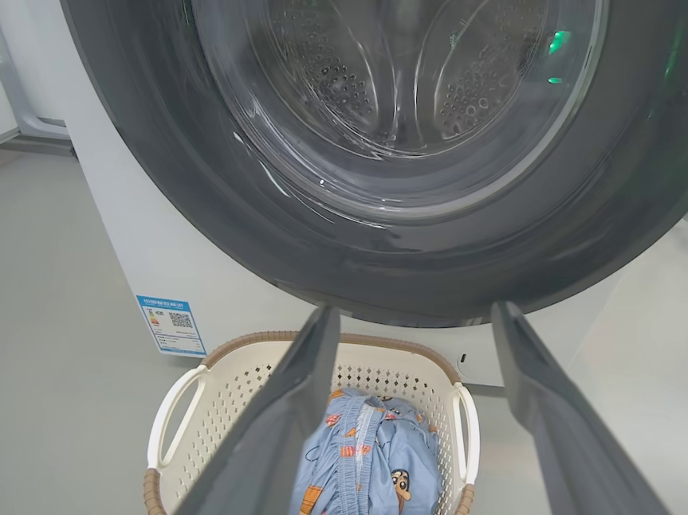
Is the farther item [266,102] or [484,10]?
[266,102]

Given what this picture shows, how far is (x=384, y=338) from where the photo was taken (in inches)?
18.72

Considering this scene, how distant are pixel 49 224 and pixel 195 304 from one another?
58.2 cm

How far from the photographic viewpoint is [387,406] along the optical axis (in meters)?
0.485

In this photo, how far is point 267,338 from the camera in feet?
1.554

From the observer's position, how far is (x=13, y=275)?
0.765m

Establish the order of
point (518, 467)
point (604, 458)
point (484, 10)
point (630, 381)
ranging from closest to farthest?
point (604, 458) → point (484, 10) → point (518, 467) → point (630, 381)

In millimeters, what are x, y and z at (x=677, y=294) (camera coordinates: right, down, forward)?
(754, 84, 776)

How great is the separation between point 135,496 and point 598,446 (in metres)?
0.547

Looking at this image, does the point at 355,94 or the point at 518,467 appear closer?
the point at 355,94

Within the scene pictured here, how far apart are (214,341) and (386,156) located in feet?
1.132

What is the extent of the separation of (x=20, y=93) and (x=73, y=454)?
98.8cm

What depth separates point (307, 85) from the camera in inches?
15.53

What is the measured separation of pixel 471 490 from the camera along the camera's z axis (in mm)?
320

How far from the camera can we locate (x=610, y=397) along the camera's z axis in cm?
55.8

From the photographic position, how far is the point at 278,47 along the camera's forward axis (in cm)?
37.3

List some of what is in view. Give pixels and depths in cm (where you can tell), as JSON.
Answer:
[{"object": "basket", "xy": [234, 380], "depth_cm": 47.6}, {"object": "blue label", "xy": [171, 325], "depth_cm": 55.6}, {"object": "washing machine door", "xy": [617, 206]}]

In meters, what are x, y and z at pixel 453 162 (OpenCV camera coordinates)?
(0.110, -0.096, 0.389)
